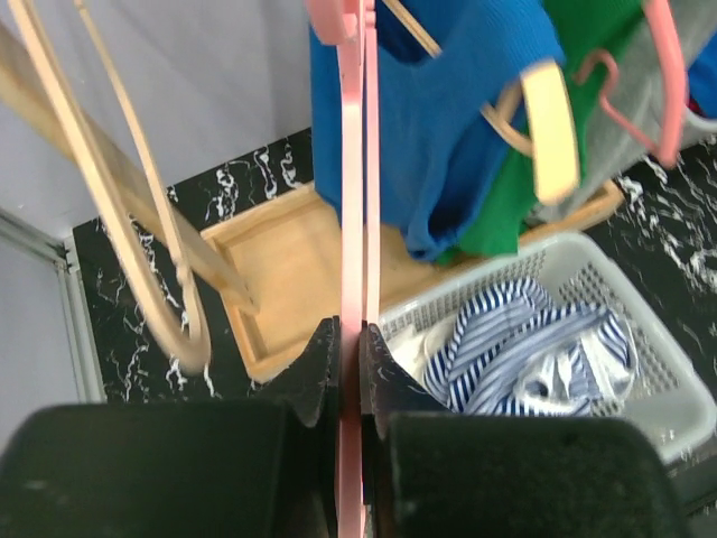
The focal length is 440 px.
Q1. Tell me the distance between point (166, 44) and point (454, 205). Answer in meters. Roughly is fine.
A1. 0.43 m.

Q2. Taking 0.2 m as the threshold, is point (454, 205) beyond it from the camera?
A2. Yes.

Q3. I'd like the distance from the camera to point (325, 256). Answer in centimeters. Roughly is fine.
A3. 66 cm.

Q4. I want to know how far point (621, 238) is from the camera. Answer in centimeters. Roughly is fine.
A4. 64 cm.

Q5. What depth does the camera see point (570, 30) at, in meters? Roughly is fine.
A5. 0.25 m.

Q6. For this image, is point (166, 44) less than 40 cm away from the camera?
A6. No.

